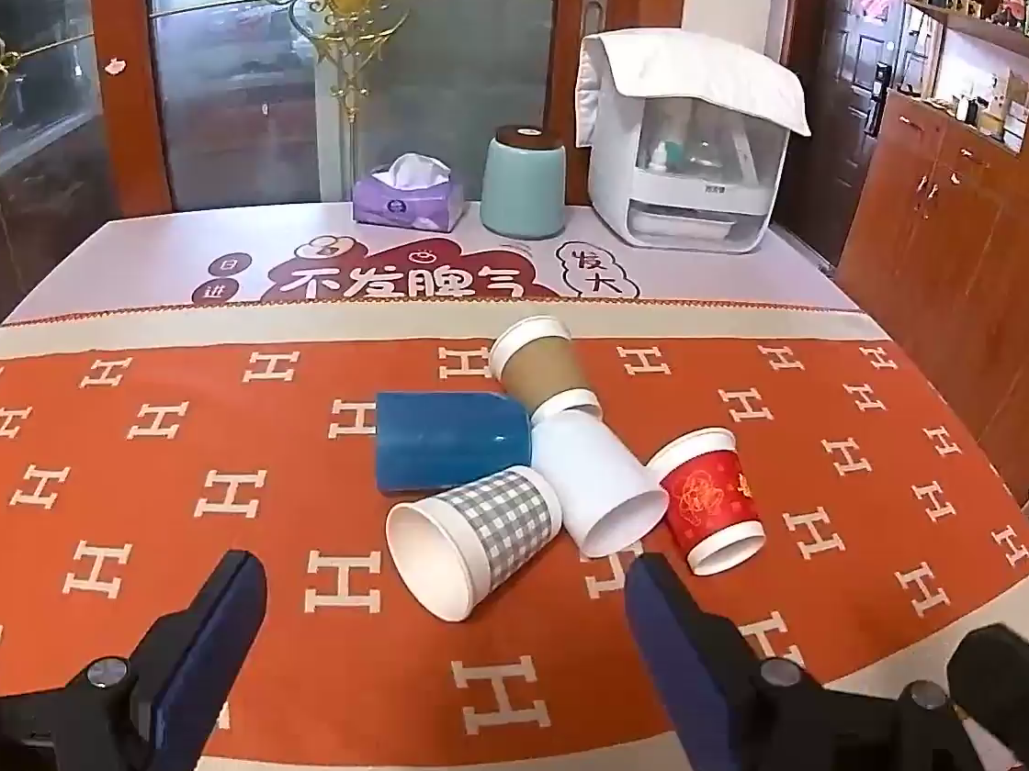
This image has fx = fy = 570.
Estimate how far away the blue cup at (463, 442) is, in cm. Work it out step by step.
True size ≈ 10.0 cm
Opposite edges: (376, 442), (529, 442)
Size in pixels = 529 − 376 = 153 px
Distance from the camera = focal length × true size ÷ size in pixels = 570 × 10.0 ÷ 153 = 37.3 cm
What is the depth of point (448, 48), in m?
0.718
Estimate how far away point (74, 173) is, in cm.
165.7
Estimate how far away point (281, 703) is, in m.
0.268
